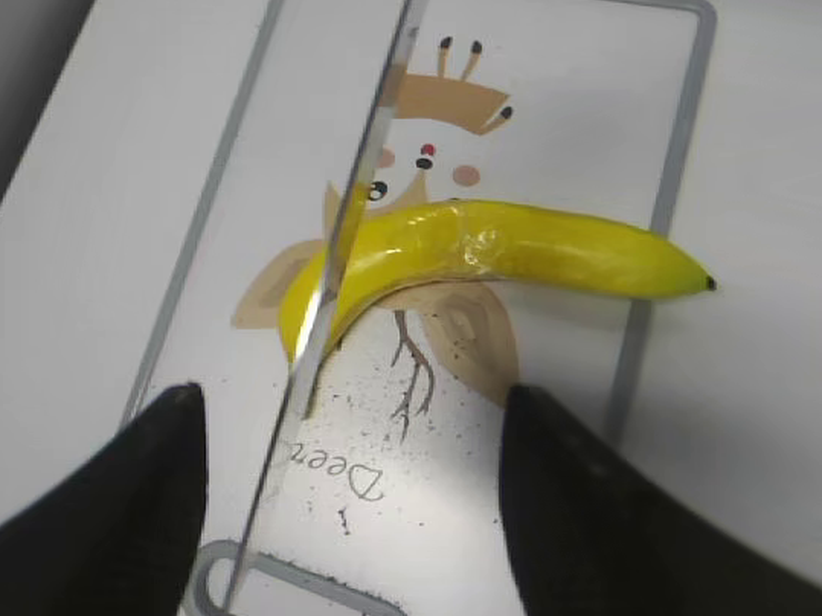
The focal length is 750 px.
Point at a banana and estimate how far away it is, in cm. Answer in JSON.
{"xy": [444, 241], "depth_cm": 31.9}
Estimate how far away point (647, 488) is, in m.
0.088
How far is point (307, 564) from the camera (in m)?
0.334
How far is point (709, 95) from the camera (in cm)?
34.4
